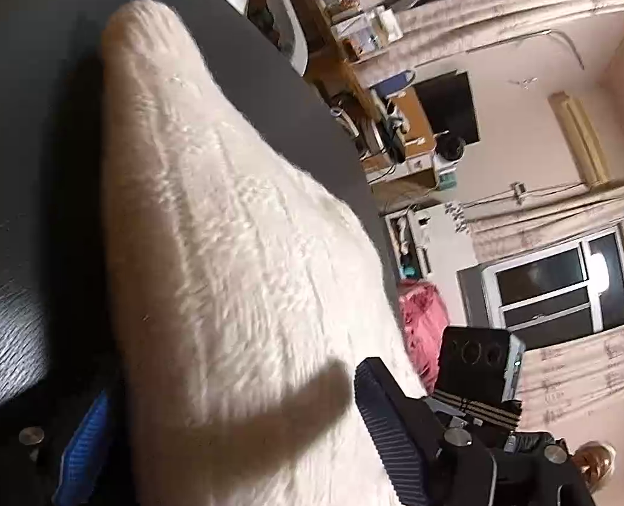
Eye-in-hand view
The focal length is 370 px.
The distance between the lens and the surface at column 415, row 64 is 160 cm.
The distance between the lens and the surface at column 469, row 77 is 221 cm.
The distance between the lens and the surface at column 480, row 176 is 294 cm.
The distance between the lens and the surface at column 323, row 27 is 110 cm.
The distance between the lens and the surface at column 350, row 29 is 120 cm.
